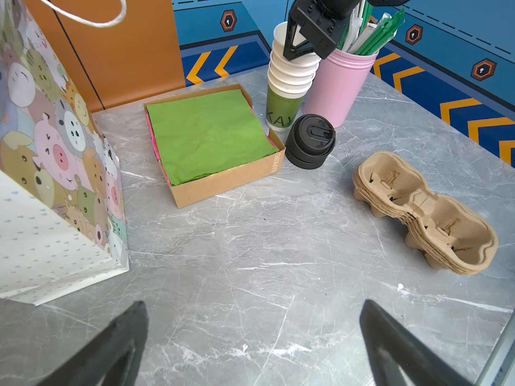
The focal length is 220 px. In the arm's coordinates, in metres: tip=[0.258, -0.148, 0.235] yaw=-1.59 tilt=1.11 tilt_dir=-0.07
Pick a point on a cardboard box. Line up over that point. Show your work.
Cardboard box: pixel (230, 181)
Going straight down, the gripper lands at: (238, 343)
Error right in the image ≈ -0.026 m
Error up in the image ≈ 0.218 m
Image right, in the arm's axes = (cos(yaw), sin(yaw)) = (cos(-1.59), sin(-1.59)) = (-0.019, -1.000)
Image up, in the arm's axes = (-sin(yaw), cos(yaw)) = (1.000, -0.019)
Move = error right * image right + error up * image up = -0.026 * (-0.019, -1.000) + 0.218 * (1.000, -0.019) = (0.218, 0.022) m
Goal = tip + move = (0.258, -0.148) + (0.218, 0.022) = (0.476, -0.126) m
Distance to move = sqrt(0.218^2 + 0.022^2) = 0.219 m
Lined up before the move (within 0.02 m)? 0.219 >= 0.02, so no
